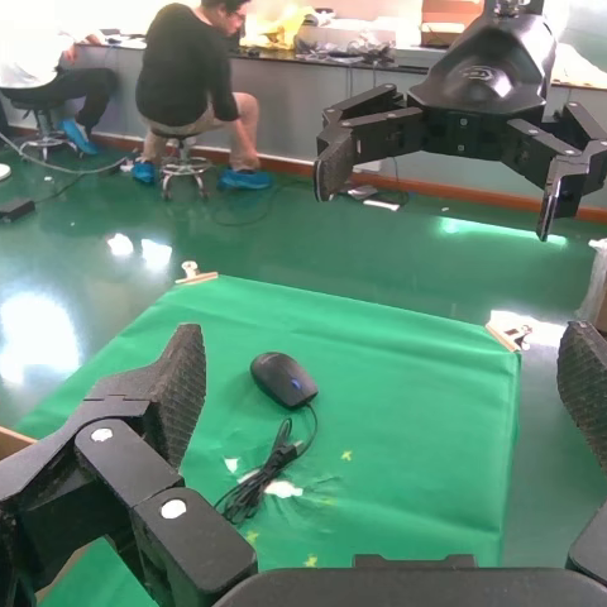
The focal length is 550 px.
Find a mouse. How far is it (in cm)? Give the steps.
Position in the image: (282, 378)
Endpoints: (267, 395), (299, 364)
Apparent size = sqrt((299 - 267)^2 + (395 - 364)^2) = 45 px
Physical size: about 6.0 cm
Distance from the camera = focal length * physical size / apparent size = 550 * 6.0 / 45 = 73.3 cm
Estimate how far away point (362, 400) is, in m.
0.73
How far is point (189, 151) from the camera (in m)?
3.51
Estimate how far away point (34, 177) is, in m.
3.59
